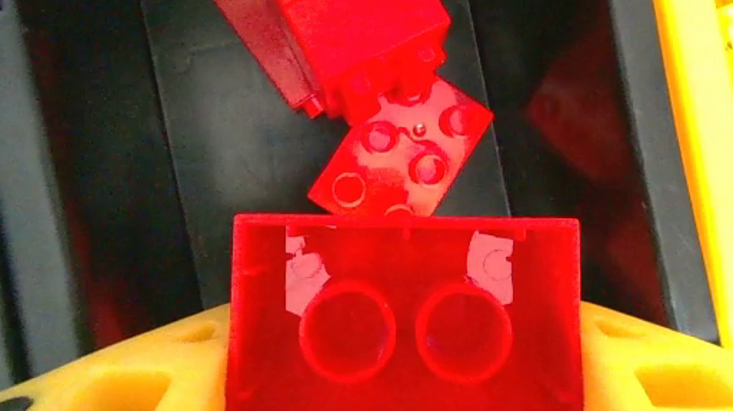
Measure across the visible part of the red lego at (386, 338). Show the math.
Physical size ≈ 4.6 cm
Edge pixels: (230, 337), (578, 341)
Apparent size = √((578 − 230)² + (341 − 337)²) = 348 px
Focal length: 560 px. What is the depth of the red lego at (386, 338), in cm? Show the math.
Distance = focal length × physical size / apparent size = 560 × 4.6 / 348 = 7.4 cm
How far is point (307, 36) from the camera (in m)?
0.122
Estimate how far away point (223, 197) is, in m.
0.166
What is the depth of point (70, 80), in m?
0.104
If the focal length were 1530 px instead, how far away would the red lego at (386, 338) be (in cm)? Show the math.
Distance = focal length × physical size / apparent size = 1530 × 4.6 / 348 = 20.2 cm
